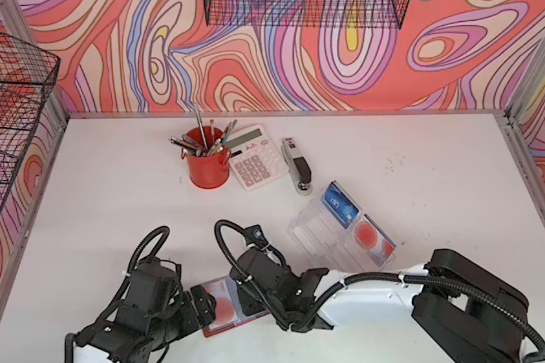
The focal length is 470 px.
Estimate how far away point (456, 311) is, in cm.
50.1
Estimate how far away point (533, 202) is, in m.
1.079
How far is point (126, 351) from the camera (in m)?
0.592
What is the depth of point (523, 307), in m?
0.527
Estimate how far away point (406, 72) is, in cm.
119.8
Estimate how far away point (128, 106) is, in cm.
126.6
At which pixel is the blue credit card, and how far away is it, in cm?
(337, 201), 95.5 cm
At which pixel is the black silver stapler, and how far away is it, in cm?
(301, 171), 105.5 cm
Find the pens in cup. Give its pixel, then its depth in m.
(205, 145), 1.056 m
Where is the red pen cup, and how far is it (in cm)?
(207, 154), 98.9 cm
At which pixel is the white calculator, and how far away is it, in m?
(260, 163), 1.114 m
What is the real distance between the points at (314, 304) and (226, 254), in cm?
14.7
